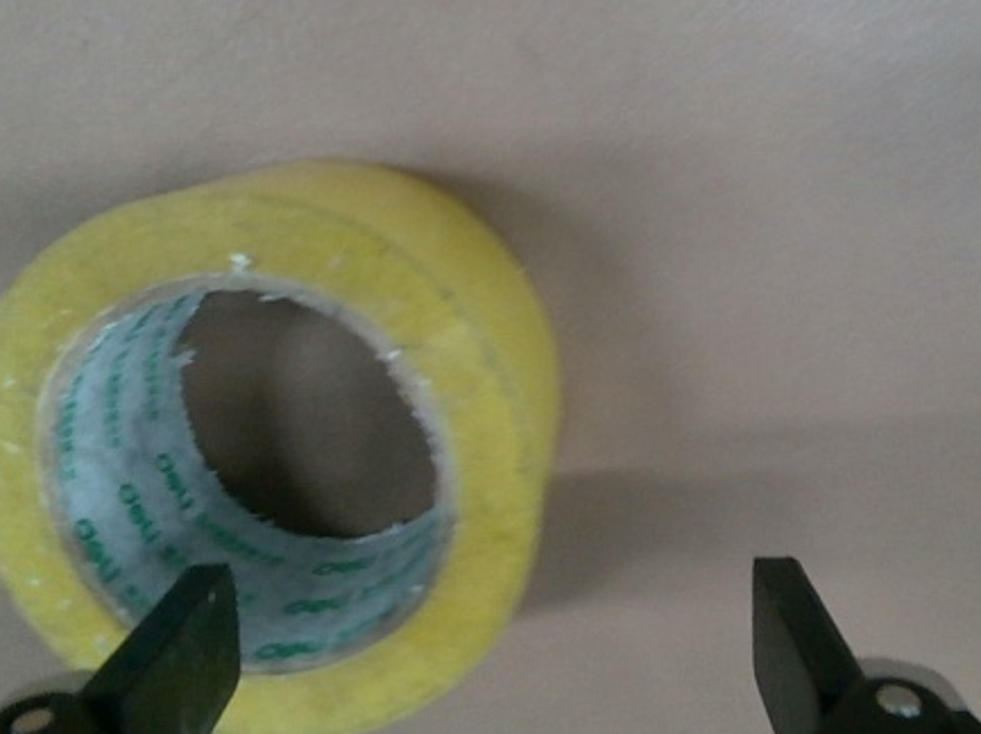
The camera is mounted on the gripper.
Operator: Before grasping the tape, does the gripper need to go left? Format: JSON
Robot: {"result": true}
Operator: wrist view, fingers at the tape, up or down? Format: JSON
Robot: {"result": "up"}
